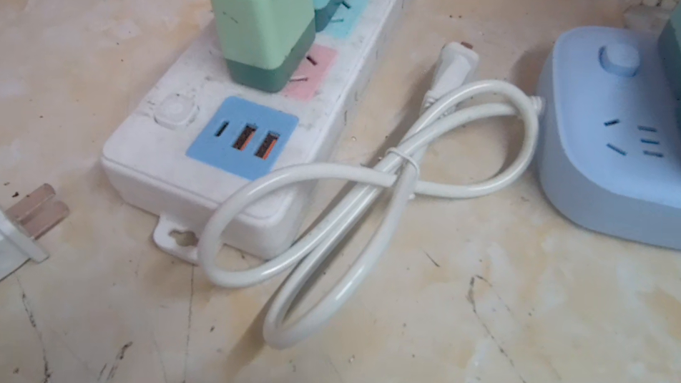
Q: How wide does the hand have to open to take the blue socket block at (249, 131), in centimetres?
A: I'd estimate 3.2 centimetres.
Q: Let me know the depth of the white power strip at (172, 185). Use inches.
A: Around 7.0 inches.
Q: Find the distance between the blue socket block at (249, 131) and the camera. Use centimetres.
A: Estimated at 19.5 centimetres.
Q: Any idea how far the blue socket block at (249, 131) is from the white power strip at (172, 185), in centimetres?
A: About 3.6 centimetres apart.
